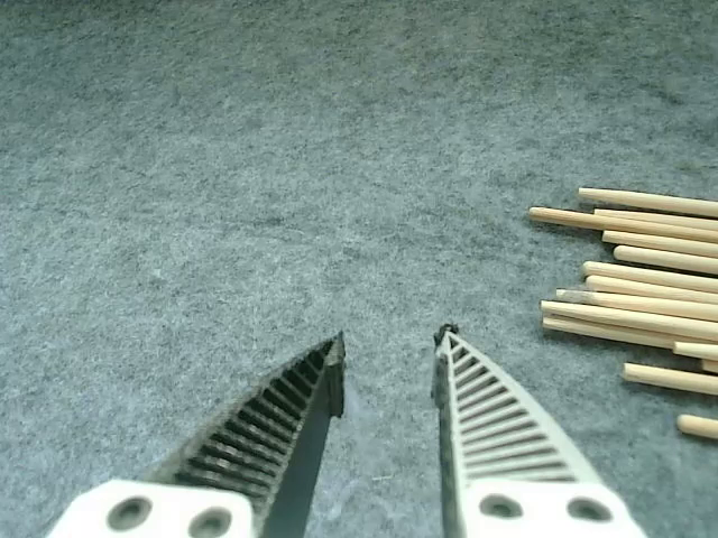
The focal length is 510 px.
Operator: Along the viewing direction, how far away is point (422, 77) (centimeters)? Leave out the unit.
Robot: 25.6
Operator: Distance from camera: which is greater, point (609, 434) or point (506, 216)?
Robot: point (506, 216)
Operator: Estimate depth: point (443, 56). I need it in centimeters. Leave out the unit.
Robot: 26.1
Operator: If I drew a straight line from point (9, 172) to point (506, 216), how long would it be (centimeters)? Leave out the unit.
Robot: 26.9
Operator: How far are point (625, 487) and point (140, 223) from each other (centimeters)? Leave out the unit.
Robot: 22.4
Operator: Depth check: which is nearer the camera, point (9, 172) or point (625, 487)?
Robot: point (625, 487)
